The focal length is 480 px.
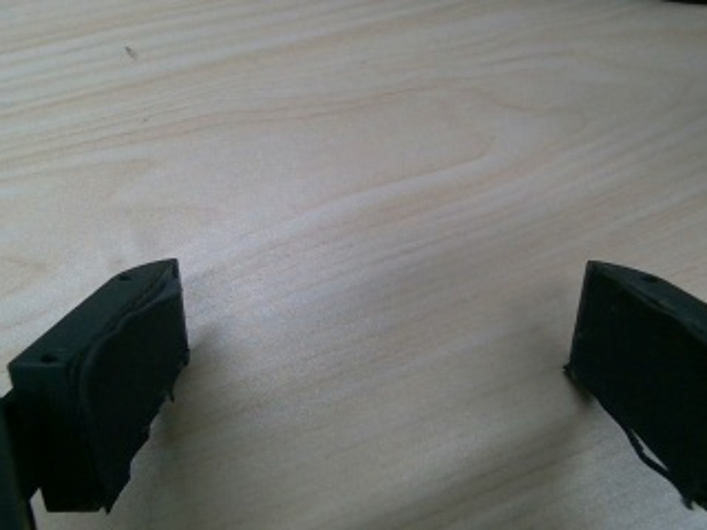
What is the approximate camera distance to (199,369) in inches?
4.08

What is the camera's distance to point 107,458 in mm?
64

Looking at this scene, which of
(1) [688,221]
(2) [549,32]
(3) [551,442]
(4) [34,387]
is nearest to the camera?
(4) [34,387]

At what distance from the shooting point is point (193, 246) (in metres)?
0.118

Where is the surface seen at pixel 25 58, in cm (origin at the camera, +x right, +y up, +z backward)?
(-10.4, 6.5, -14.7)

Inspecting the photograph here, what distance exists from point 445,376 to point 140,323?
63 mm

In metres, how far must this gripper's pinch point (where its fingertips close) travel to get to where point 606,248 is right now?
0.057

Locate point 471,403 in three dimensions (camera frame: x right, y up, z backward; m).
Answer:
(0.025, -0.029, -0.102)

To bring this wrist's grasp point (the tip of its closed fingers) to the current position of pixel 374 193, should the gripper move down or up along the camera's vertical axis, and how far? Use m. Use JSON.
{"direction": "up", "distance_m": 0.026}

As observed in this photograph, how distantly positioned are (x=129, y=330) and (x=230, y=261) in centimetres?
4.7

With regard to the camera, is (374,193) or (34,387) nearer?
(34,387)

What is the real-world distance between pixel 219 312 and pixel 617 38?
0.150 m

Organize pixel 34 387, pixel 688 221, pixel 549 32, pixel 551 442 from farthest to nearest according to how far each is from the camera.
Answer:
pixel 549 32 → pixel 688 221 → pixel 551 442 → pixel 34 387

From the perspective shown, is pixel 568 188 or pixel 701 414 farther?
pixel 568 188

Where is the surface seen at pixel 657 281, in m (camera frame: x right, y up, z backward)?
(0.051, -0.003, -0.082)

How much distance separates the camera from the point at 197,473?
0.309 ft

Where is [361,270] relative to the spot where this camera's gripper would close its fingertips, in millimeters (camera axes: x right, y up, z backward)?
(-5, 6, -2)

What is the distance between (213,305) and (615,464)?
91mm

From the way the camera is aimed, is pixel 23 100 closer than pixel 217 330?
No

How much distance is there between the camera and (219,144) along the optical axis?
132 millimetres

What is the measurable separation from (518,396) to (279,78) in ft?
0.362

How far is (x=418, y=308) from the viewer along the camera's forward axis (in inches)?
4.38

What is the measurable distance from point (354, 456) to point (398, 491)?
0.42 inches

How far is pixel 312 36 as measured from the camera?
15.3 centimetres

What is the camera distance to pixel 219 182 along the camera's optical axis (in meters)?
0.127

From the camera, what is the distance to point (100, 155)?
130mm

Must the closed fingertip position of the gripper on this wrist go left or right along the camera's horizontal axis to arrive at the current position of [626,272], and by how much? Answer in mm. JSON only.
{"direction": "right", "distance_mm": 41}
